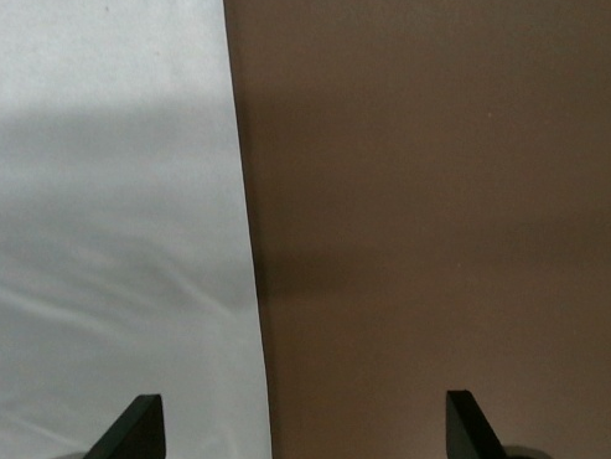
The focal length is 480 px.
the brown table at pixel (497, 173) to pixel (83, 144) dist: 24.8 cm.
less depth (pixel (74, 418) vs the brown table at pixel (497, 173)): The brown table at pixel (497, 173).
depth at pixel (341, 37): 26.5 cm.
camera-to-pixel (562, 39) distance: 26.1 cm.
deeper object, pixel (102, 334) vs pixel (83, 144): Pixel (102, 334).
